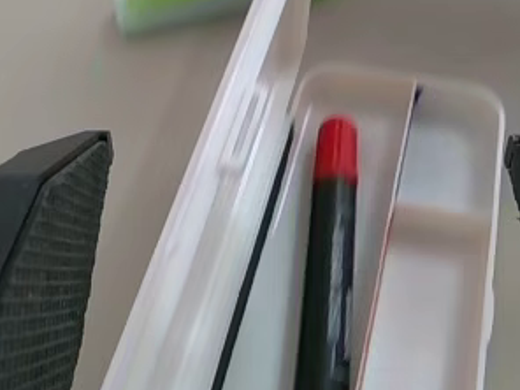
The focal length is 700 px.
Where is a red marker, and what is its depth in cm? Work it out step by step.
Position in the image: (320, 304)
Endpoints: (304, 279), (352, 281)
Size in pixels = √((352 − 304)² + (281 − 279)²) = 48 px
True size ≈ 1.6 cm
Depth = focal length × true size / size in pixels = 700 × 1.6 / 48 = 23.3 cm
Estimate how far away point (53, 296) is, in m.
0.076
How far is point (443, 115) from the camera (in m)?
0.287
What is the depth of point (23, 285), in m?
0.067
